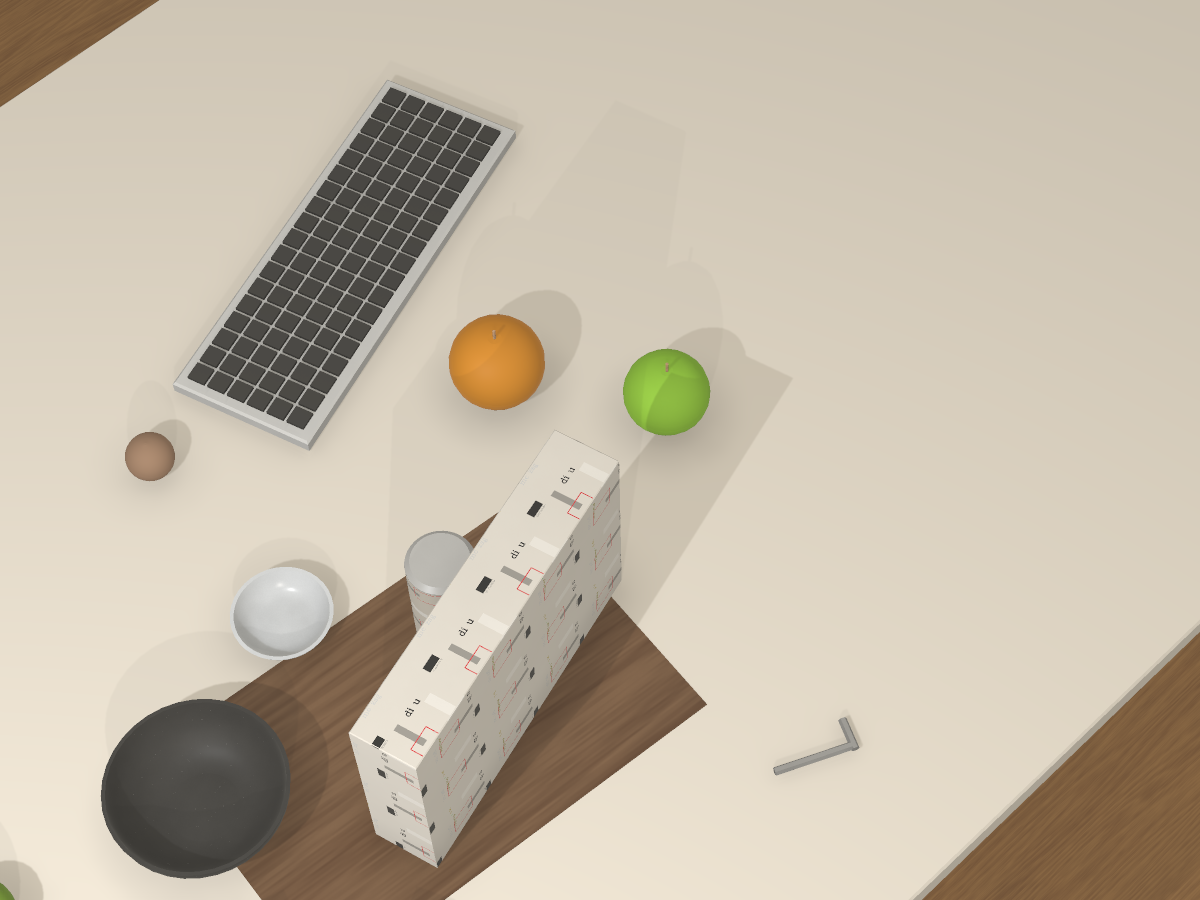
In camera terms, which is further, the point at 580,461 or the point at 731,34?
the point at 731,34

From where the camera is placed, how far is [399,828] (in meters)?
1.71

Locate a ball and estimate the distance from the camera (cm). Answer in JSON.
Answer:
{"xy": [149, 456], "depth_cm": 188.5}

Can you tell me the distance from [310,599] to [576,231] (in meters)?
0.41

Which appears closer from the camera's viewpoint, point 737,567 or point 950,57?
point 737,567

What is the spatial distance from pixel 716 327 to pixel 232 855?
597 mm

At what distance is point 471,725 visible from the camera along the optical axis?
65.23 inches

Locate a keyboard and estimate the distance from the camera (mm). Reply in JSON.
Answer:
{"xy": [345, 265], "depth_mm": 1999}

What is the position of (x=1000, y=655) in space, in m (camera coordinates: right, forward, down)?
(0.310, 1.824, 0.159)

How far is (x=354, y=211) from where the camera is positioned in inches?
79.98

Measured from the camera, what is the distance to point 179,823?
176.1 centimetres

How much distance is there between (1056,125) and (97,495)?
889 mm

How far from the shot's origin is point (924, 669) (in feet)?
5.97

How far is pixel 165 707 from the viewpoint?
69.42 inches

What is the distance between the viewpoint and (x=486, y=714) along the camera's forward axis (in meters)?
1.68

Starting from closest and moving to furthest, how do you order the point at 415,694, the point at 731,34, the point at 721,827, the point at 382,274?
the point at 415,694 → the point at 721,827 → the point at 382,274 → the point at 731,34

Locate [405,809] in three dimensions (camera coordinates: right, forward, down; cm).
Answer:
(-13.7, 166.8, 25.4)

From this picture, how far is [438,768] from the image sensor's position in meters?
1.63

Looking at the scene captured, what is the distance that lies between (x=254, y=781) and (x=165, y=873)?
0.356 feet
